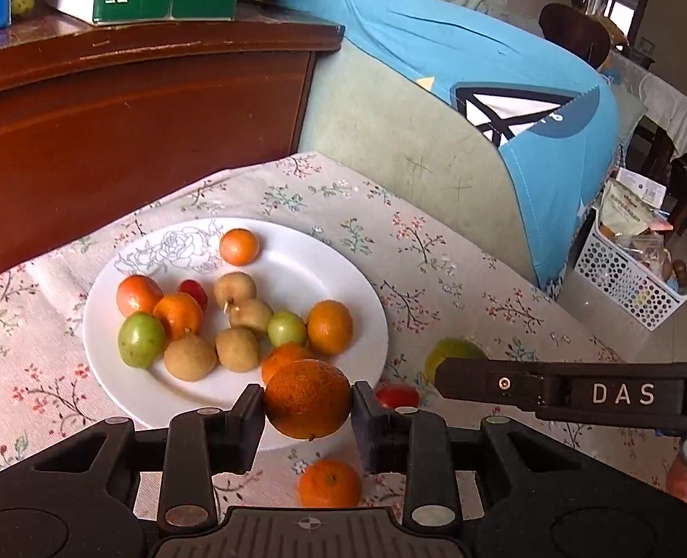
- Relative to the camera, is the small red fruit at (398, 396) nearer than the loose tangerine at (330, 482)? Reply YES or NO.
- NO
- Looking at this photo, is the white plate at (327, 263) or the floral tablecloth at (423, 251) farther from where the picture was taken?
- the floral tablecloth
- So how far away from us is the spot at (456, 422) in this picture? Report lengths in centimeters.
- Its depth is about 25.9cm.
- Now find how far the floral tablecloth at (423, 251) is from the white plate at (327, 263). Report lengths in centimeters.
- roughly 10.4cm
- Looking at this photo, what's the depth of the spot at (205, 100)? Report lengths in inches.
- About 13.3in.
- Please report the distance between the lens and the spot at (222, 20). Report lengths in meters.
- It's roughly 0.276m from the lens.
